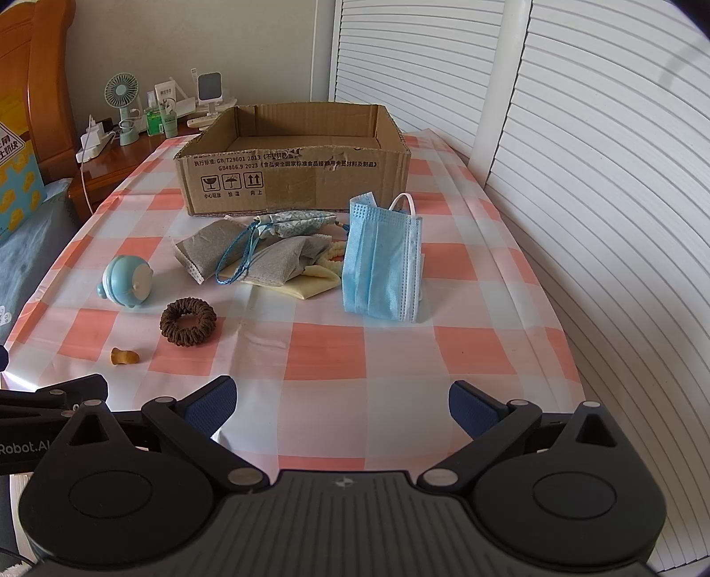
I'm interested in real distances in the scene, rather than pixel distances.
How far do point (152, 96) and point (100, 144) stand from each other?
0.20 meters

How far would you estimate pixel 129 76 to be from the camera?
574 millimetres

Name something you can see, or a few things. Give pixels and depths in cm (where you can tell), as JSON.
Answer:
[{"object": "blue cord", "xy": [238, 262]}, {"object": "pale yellow cloth", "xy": [311, 286], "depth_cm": 27.5}, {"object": "blue face mask", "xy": [384, 266], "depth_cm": 25.9}, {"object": "patterned cloth pouch", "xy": [295, 222], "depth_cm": 30.2}, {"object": "open cardboard box", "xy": [293, 175], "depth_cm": 32.6}]

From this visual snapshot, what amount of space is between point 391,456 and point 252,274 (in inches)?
6.87

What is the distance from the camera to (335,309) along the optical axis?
0.27 meters

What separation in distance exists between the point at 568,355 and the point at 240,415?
27.5 centimetres

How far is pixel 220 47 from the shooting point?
0.75 meters

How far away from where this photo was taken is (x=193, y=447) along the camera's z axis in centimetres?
6.3

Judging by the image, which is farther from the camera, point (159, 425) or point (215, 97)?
point (215, 97)

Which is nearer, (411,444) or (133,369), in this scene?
(411,444)

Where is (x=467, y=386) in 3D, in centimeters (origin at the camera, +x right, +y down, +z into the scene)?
(4.8, 3.2, 12.2)

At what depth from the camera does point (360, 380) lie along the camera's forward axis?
0.23 meters

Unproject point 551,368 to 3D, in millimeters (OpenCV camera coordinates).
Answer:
(172, 53, 236)

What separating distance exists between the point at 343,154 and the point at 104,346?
11.43 inches

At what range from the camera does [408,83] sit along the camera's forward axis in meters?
0.63

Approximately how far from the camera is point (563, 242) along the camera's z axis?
1.277ft

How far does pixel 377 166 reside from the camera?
32.3cm

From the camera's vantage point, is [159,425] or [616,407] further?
[616,407]
